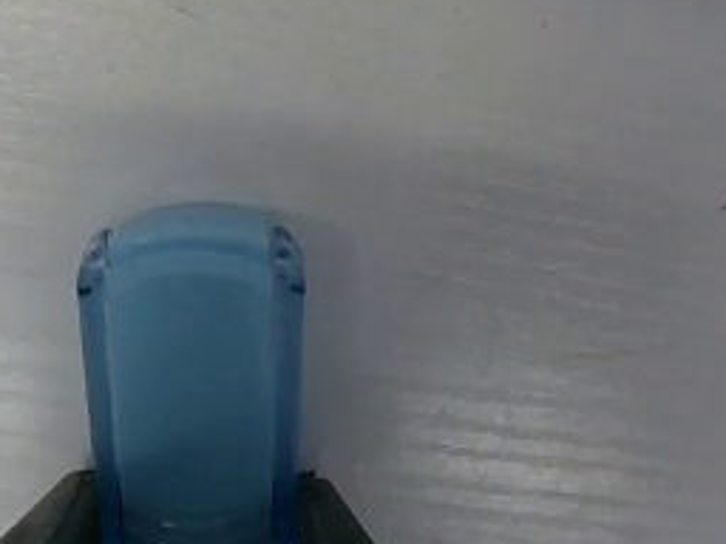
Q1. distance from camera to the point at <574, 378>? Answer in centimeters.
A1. About 14.5cm.

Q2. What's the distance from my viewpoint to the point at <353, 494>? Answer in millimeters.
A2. That's 148mm.

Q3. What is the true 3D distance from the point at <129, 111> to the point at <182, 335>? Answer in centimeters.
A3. It comes to 2.7cm.

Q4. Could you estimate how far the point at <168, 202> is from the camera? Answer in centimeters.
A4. 13.2cm or so.

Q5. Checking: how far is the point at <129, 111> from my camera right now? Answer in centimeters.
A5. 12.8cm, roughly.

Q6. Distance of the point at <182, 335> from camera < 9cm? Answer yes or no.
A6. No.

